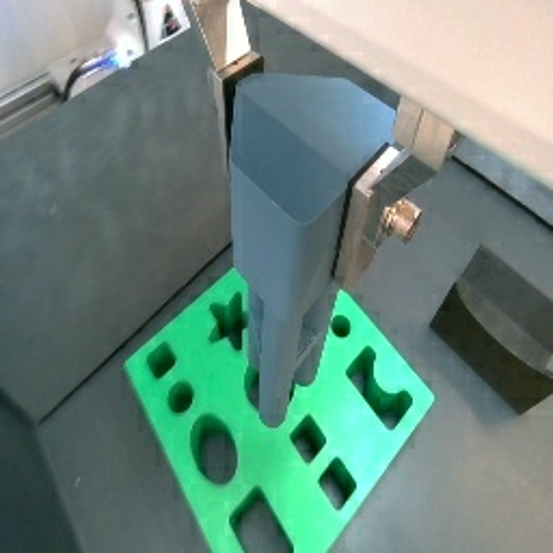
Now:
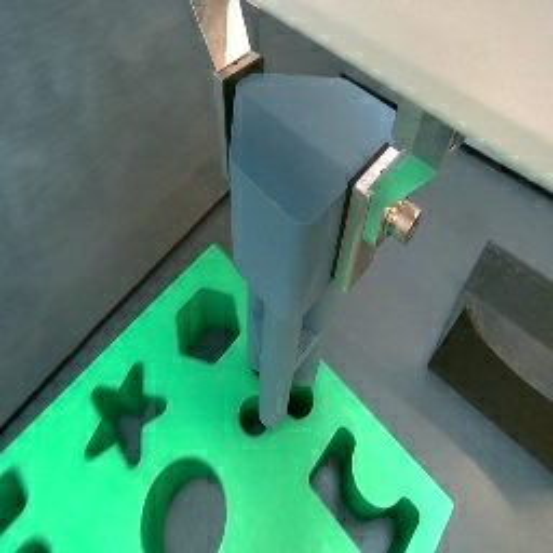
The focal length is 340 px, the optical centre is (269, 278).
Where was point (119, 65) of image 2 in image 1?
hidden
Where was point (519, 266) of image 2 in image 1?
[501, 264]
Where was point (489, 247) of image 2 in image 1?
[481, 249]
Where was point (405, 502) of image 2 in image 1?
[404, 394]
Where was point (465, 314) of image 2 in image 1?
[454, 286]
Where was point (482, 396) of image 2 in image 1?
[464, 347]
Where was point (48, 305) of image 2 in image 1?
[174, 251]
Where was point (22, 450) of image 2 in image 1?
[170, 333]
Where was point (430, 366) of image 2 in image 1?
[431, 326]
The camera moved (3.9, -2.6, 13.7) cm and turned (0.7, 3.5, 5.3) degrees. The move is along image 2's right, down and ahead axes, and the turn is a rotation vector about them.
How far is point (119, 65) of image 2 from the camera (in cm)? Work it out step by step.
Match in image 1: hidden, so can't triangulate
Depth ≈ 30.9 cm
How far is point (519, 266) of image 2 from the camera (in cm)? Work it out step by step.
Match in image 1: (501, 264)
Lens distortion: small
Without the rotation = (501, 264) rotated by (-0.7, -3.5, -5.3) degrees = (470, 249)
Disparity in x = 470 - 519 = -49 px
Pixels from centre = 470 - 269 = 201 px
Depth = (focal length * move right - pixels from centre * move ahead) / disparity = (340 * 3.9 - 201 * 13.7) / (-49) = (1326 - 2753.7) / (-49) = -1427.7 / (-49) = 29.1 cm
